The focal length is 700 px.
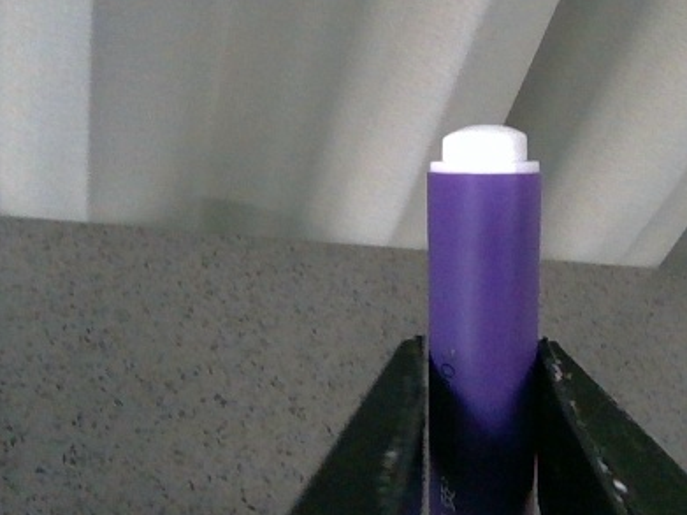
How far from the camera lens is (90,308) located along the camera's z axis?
1.011 ft

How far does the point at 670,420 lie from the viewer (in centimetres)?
35.1

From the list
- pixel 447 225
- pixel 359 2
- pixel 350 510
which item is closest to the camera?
pixel 350 510

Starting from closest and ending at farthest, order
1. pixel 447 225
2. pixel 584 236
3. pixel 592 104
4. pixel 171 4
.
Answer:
pixel 447 225, pixel 171 4, pixel 592 104, pixel 584 236

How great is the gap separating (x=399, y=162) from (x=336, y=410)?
0.13 meters

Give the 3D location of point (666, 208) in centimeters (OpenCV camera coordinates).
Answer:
(19.5, -2.9, 40.5)

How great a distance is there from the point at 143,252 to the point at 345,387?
0.385 ft

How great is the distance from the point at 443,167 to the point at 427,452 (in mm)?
36

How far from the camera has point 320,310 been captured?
34.6 cm

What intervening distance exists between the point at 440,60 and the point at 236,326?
0.15 meters

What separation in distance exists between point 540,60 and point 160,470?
0.866 ft

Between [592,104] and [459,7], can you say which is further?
[592,104]

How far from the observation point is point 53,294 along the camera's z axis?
309 mm

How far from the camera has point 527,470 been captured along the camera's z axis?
0.298 ft

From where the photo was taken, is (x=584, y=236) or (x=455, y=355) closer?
(x=455, y=355)

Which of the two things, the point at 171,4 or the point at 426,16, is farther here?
the point at 426,16

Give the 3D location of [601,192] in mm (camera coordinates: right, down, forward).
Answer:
(149, -37, 391)

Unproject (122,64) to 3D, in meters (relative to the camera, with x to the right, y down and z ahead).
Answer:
(-0.090, -0.079, 0.292)

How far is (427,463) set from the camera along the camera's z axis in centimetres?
9.7

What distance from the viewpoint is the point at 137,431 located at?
0.27 metres

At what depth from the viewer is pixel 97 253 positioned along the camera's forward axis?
335mm

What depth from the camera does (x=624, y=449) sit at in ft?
0.24

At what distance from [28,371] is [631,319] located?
0.32 meters
